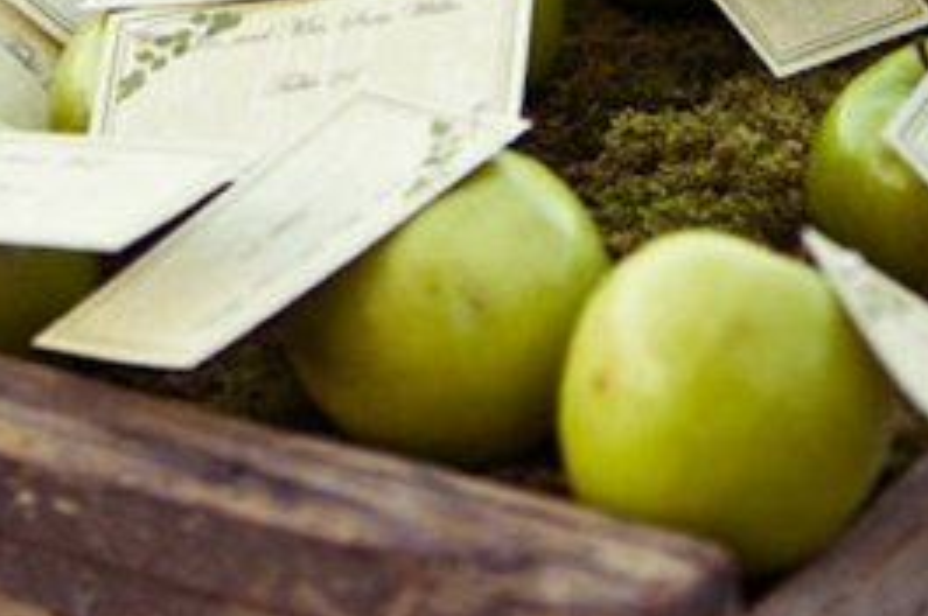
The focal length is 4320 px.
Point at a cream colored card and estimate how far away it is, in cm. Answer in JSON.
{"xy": [1, 190], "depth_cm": 83.0}
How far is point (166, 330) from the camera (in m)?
0.80
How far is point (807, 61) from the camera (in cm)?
93.3
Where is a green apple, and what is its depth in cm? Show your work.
Pixel: (723, 400)
Edge pixels: (593, 295), (856, 509)
Size in pixels = √((856 - 593)² + (509 - 295)²) = 339 px
True size ≈ 6.1 cm
Depth = focal length · true size / size in pixels = 4320 · 6.1 / 339 = 77.7 cm
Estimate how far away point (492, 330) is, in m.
0.80
